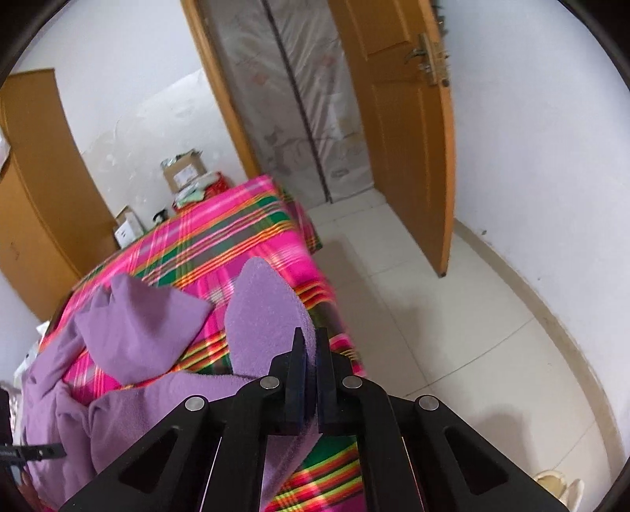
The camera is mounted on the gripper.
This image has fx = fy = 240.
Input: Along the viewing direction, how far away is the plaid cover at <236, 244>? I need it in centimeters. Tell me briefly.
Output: The camera sees the plaid cover at <236, 244> at a depth of 32 cm.
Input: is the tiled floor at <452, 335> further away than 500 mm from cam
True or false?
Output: True
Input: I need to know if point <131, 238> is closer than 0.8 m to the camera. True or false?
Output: False
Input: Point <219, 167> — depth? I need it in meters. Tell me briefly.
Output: Relative to the camera, point <219, 167> sits at a depth of 1.22 m.
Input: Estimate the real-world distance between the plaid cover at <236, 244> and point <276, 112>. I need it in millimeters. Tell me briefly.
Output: The segment joining the plaid cover at <236, 244> and point <276, 112> has a length of 1405 mm.
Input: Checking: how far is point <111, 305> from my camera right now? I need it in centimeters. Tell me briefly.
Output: Measured from the camera, point <111, 305> is 24 cm away.
